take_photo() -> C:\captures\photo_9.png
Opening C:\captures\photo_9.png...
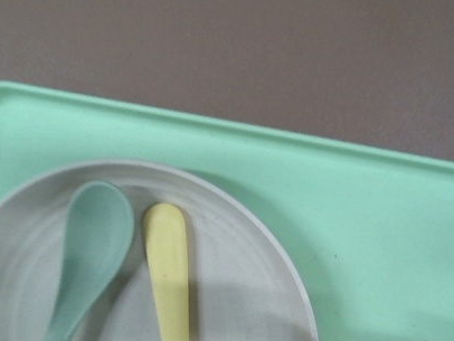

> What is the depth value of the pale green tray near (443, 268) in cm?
21.2 centimeters
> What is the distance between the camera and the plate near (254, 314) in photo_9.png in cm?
22.8 centimeters
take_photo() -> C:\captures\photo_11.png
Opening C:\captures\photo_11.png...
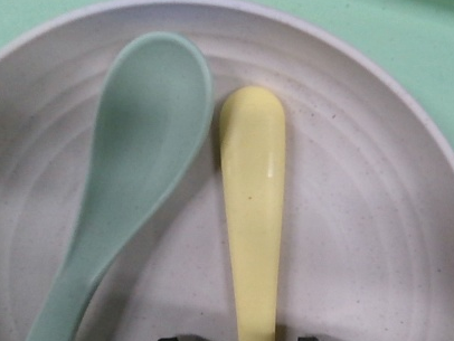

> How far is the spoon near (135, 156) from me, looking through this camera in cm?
14.4 centimeters
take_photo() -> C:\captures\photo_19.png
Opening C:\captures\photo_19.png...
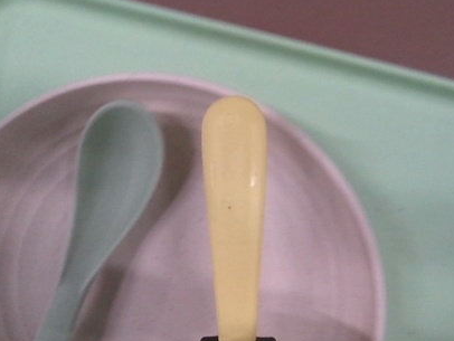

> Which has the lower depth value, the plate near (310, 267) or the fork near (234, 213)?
the fork
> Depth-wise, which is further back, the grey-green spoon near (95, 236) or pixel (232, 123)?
the grey-green spoon near (95, 236)
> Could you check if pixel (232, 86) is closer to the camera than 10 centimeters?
nope
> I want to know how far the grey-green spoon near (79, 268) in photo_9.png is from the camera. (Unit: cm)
22.6 centimeters
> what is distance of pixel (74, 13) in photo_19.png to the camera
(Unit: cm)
20.8 centimeters
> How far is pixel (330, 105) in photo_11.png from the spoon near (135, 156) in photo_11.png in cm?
6.8 centimeters
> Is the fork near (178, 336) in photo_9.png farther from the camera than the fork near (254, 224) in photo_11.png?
yep
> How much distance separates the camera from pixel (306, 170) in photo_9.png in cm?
22.6 centimeters
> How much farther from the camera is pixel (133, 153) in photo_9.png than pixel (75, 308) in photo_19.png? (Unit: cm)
5.3 centimeters
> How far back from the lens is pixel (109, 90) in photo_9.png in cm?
24.9 centimeters
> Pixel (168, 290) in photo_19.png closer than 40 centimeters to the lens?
yep
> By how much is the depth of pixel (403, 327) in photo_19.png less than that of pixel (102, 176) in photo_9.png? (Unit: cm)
3.0 centimeters
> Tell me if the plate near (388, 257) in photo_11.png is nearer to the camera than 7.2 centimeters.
nope
